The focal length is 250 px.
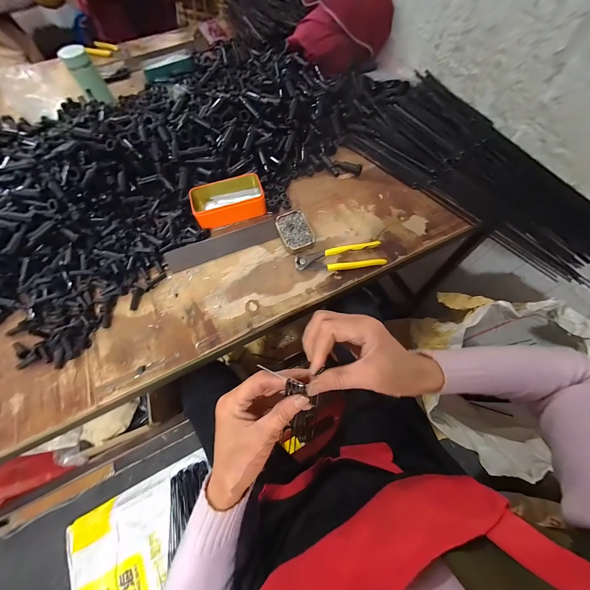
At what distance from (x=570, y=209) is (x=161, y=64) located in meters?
1.073

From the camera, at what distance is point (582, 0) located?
0.364 m

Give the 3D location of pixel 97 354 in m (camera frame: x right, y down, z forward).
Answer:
(-0.331, 0.100, 0.419)

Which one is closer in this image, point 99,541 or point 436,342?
point 436,342

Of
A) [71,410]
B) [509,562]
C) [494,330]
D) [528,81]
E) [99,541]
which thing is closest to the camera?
[509,562]

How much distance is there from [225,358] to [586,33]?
1.227m

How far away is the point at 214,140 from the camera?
21.63 inches

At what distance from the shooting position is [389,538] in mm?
216

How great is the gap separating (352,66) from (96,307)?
2.629 feet

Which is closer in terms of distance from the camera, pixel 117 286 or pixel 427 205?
pixel 117 286

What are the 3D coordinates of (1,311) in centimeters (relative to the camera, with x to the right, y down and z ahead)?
(-51.3, 2.9, 43.7)

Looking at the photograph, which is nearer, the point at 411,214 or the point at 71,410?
the point at 71,410

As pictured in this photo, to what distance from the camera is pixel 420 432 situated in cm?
43.0

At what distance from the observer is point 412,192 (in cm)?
53.3

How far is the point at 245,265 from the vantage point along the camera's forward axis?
1.582 ft

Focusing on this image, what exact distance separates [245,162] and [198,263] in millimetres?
248

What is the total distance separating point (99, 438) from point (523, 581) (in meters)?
1.021

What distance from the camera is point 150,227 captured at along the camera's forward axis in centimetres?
51.7

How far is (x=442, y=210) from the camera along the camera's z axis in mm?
506

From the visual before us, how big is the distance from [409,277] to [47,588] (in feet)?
5.501

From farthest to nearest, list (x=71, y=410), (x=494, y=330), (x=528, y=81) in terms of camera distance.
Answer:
(x=494, y=330), (x=528, y=81), (x=71, y=410)

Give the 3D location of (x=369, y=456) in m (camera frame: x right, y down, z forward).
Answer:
(0.126, 0.275, 0.426)

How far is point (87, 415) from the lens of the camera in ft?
1.259
